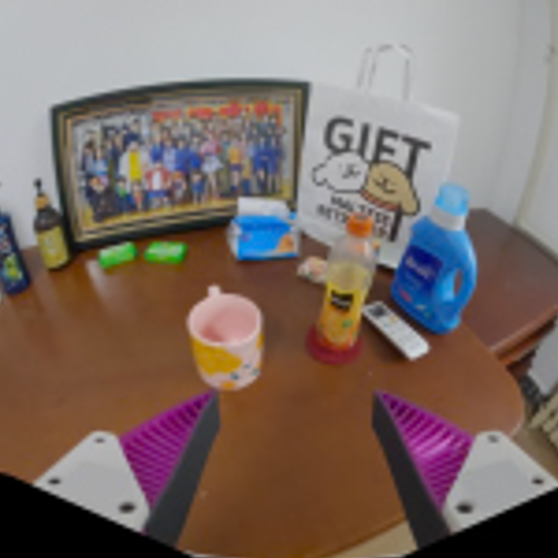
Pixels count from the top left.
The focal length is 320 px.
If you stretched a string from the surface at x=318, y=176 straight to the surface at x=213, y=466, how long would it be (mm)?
Roughly 588 millimetres.
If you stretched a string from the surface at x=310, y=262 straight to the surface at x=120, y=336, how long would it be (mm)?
Roughly 388 millimetres.
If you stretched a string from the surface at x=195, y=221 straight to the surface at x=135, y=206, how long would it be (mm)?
Roughly 150 millimetres.
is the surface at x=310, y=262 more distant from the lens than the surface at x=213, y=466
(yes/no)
yes
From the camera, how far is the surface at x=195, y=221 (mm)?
It's about 756 millimetres away.
